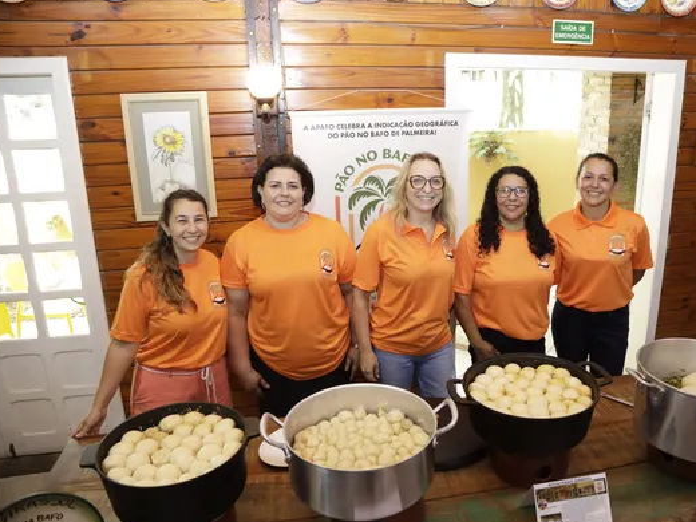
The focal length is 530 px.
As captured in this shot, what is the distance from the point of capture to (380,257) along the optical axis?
2.40 meters

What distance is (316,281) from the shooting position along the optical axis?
2.30 meters

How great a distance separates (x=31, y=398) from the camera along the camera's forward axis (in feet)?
11.2

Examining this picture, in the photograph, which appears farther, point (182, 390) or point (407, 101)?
point (407, 101)

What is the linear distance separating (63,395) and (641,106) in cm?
433

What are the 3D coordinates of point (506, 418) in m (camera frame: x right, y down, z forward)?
(0.37, 0.37, 1.22)

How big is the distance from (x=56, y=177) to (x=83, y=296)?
0.69m

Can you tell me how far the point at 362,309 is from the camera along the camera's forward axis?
2480mm

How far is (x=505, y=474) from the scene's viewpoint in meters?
1.33

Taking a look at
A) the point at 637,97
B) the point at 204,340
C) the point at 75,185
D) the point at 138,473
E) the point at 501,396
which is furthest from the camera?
the point at 637,97

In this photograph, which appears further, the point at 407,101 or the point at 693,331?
the point at 693,331

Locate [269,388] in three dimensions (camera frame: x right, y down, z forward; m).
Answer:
(-0.35, 0.58, 2.48)

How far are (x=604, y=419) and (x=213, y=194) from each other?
2409 mm

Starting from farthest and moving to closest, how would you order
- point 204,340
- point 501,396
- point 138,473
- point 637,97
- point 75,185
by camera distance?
point 637,97
point 75,185
point 204,340
point 501,396
point 138,473

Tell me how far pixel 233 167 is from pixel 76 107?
0.85 metres

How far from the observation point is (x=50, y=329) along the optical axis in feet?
10.9

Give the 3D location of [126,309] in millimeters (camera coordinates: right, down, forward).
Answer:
(-830, 185, 2108)

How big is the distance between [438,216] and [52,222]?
86.7 inches

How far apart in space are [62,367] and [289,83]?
216cm

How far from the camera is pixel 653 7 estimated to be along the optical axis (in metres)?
3.30

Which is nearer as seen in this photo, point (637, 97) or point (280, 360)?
point (280, 360)

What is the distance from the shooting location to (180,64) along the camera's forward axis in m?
3.04

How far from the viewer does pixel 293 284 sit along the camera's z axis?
228cm
